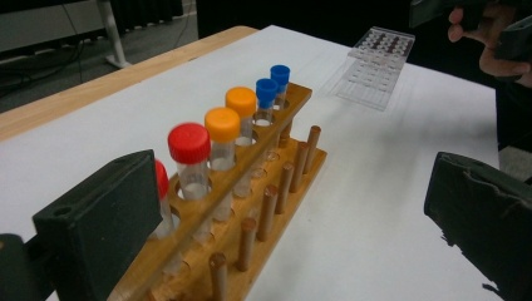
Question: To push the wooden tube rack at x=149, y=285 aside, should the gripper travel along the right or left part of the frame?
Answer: left

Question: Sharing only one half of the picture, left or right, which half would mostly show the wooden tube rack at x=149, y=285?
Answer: left

